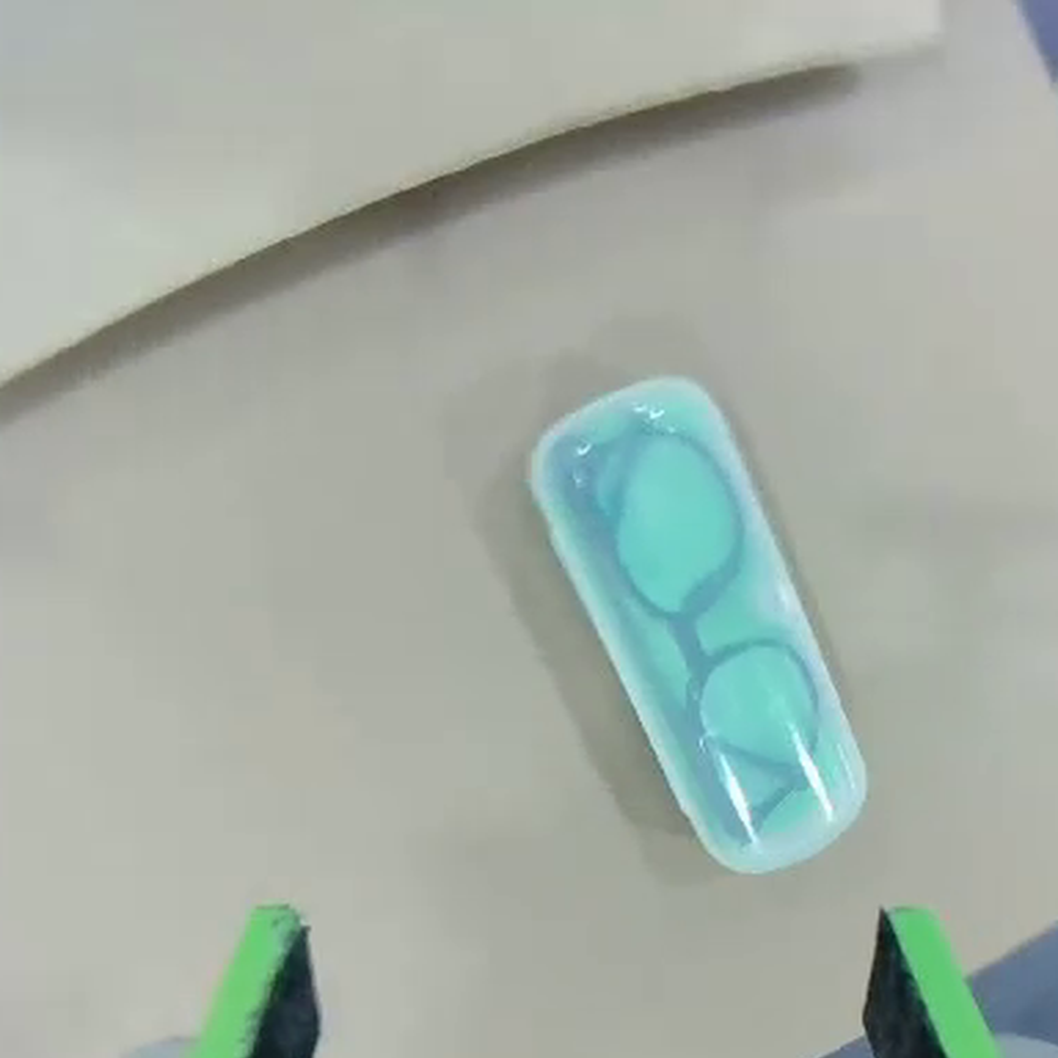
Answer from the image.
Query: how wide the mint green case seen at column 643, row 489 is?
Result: 0.061 m
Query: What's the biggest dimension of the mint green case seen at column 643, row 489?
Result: 0.158 m
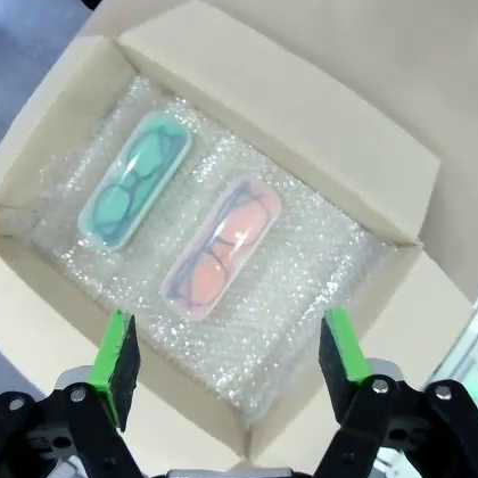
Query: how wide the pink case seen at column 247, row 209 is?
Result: 0.060 m
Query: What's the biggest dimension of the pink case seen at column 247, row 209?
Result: 0.170 m
